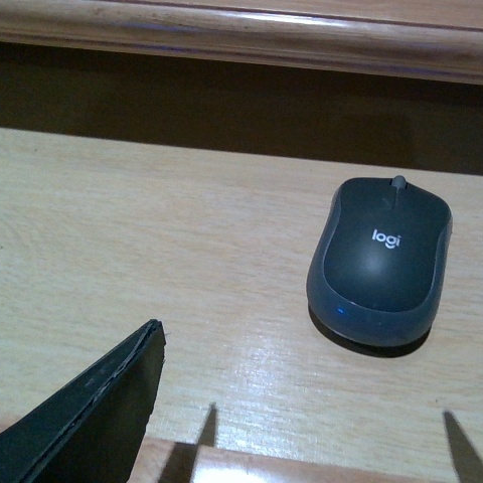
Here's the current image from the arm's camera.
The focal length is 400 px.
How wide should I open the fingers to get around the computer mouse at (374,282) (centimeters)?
About 5.4 centimeters, judging by the image.
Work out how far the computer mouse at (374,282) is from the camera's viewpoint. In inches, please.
The depth is 6.1 inches.
